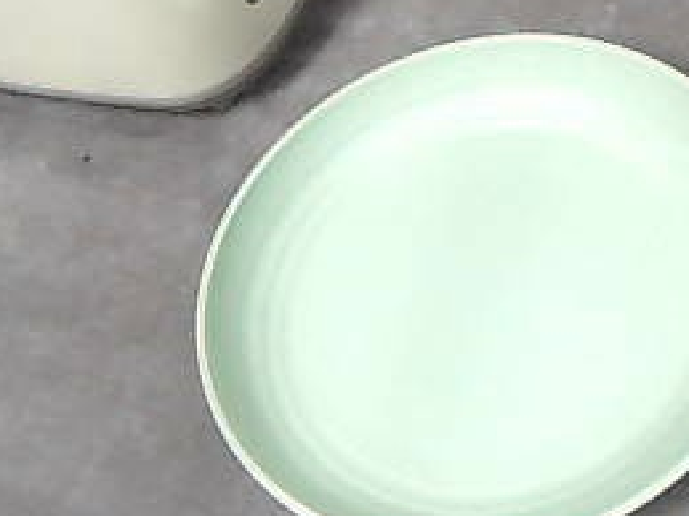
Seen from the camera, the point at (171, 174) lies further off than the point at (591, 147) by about 6.5 centimetres.
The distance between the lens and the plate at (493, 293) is 41.6 centimetres.
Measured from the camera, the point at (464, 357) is 40.7 centimetres away.
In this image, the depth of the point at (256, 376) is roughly 42.0 centimetres.
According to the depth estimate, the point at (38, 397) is 46.1 centimetres from the camera.
